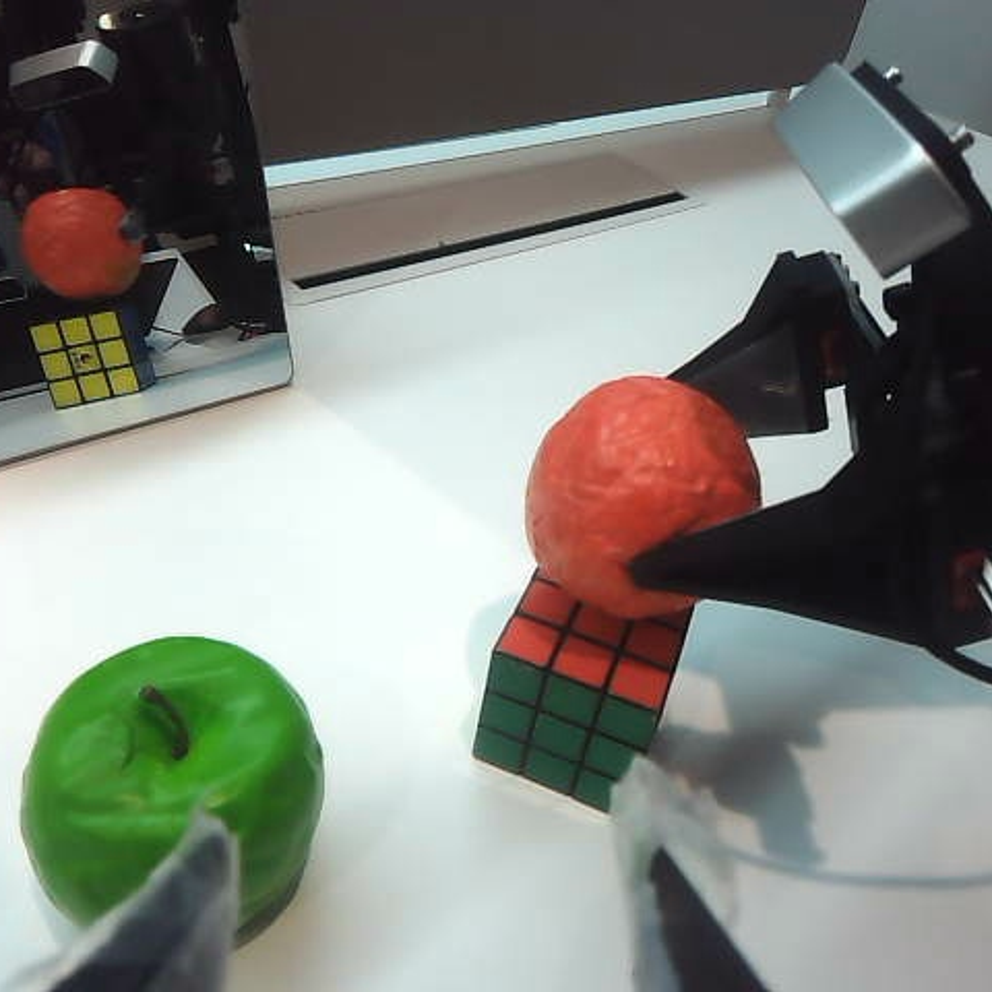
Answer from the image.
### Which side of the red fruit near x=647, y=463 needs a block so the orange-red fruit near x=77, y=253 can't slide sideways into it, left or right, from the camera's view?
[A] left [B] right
A

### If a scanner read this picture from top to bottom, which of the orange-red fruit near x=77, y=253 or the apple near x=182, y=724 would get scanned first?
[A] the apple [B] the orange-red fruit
B

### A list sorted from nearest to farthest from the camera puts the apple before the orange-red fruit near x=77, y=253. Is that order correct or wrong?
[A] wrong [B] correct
B

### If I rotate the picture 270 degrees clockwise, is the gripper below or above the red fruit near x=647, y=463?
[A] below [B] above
A

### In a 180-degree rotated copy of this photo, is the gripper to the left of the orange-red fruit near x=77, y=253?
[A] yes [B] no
A

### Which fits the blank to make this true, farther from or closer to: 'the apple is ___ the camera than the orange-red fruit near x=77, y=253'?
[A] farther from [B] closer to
B

